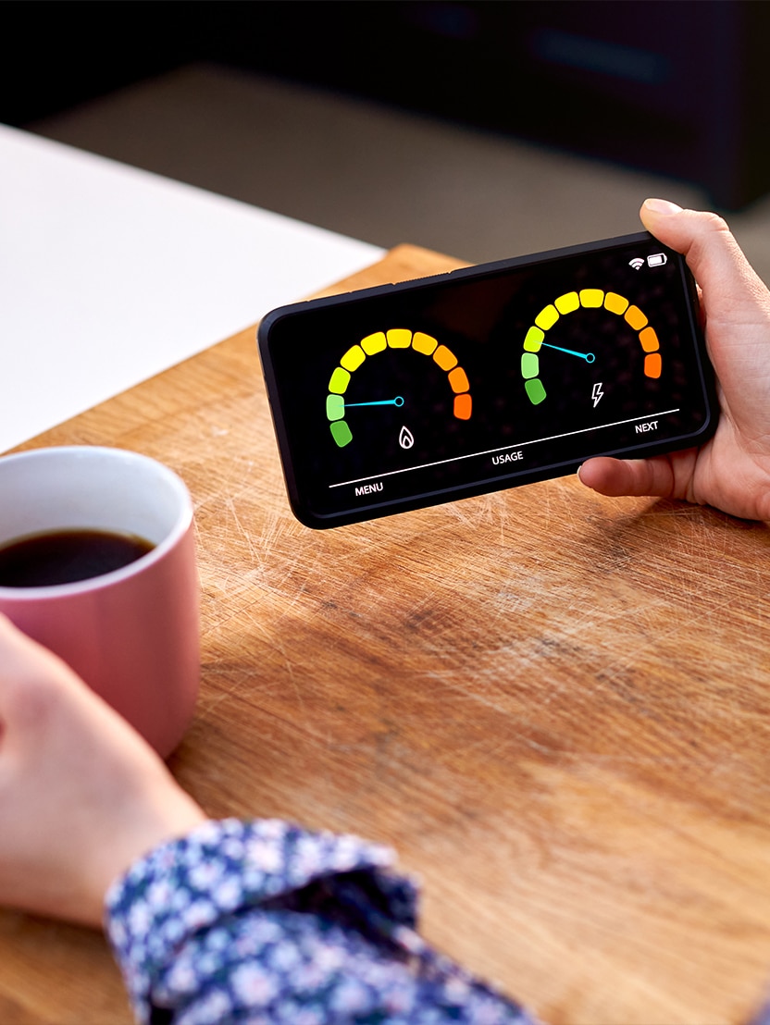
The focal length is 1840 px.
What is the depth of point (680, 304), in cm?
66.2
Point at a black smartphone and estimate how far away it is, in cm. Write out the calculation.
Location: (485, 377)
Edge pixels: (276, 424), (697, 331)
Size in pixels = sqrt((697 - 276)^2 + (424 - 331)^2) = 431 px
Real size: about 15.2 cm
Distance = focal length * real size / size in pixels = 1840 * 15.2 / 431 = 64.9 cm
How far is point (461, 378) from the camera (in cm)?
64.7
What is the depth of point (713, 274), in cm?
67.5
